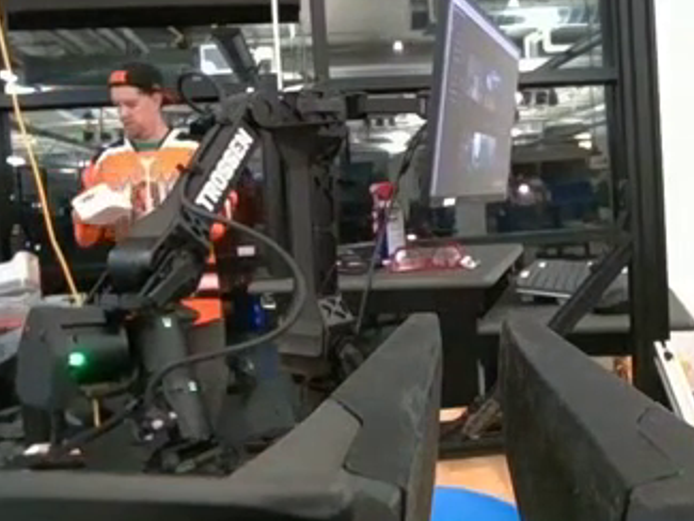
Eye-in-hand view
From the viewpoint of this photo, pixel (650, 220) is 77.4 centimeters away.
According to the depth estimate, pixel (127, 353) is 57.8 centimeters from the camera.
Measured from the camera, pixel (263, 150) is 76.7 centimeters away.
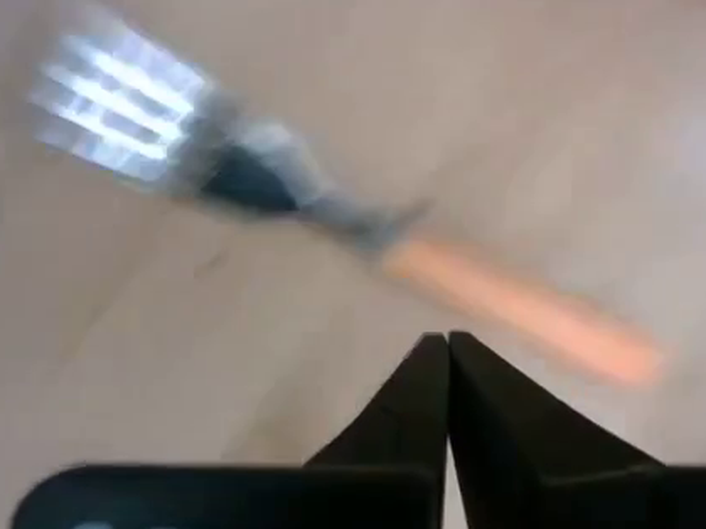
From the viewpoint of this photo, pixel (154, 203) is 13.5 centimeters away.
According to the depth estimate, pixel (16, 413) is 13.3 centimeters from the camera.
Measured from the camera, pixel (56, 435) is 13.8 centimeters away.
